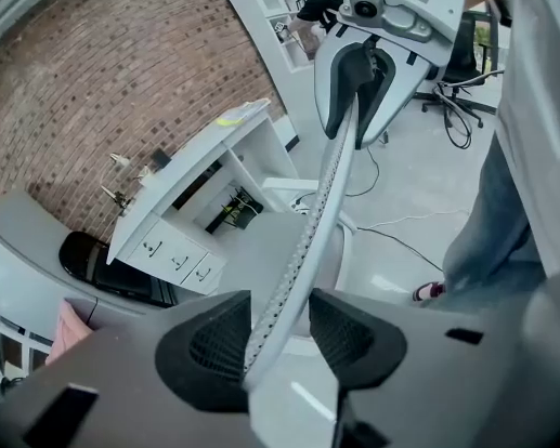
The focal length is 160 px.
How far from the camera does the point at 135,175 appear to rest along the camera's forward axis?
91.8 centimetres

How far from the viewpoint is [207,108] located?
3.394ft

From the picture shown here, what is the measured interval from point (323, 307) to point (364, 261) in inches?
34.74

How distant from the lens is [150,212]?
0.642 m

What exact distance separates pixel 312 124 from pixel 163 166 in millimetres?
1364

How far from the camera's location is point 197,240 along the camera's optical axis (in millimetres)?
948

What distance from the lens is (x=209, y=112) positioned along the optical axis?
1059mm

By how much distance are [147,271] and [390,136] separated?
2075mm

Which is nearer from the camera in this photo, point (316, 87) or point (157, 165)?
point (316, 87)

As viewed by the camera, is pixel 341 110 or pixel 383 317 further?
pixel 341 110

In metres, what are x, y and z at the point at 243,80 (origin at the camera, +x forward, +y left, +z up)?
(1.088, 0.321, 1.241)

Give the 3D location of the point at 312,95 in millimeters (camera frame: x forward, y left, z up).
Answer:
(1127, -283, 1082)

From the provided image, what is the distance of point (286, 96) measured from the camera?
1.301m

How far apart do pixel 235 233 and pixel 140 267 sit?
0.776 meters

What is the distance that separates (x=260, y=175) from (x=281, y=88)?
0.887 meters

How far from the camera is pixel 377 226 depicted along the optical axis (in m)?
0.902

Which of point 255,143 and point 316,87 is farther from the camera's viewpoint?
point 255,143

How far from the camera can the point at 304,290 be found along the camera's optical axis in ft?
0.333

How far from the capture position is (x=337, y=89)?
11.4 cm

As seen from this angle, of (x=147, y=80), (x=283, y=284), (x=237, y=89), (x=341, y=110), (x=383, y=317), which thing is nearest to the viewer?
(x=383, y=317)

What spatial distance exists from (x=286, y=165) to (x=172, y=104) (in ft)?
3.185

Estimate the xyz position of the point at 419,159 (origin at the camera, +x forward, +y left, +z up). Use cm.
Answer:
(95.7, -106.4, 46.2)

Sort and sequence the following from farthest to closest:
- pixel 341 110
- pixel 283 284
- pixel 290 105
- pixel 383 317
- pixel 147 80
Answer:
1. pixel 290 105
2. pixel 147 80
3. pixel 341 110
4. pixel 283 284
5. pixel 383 317
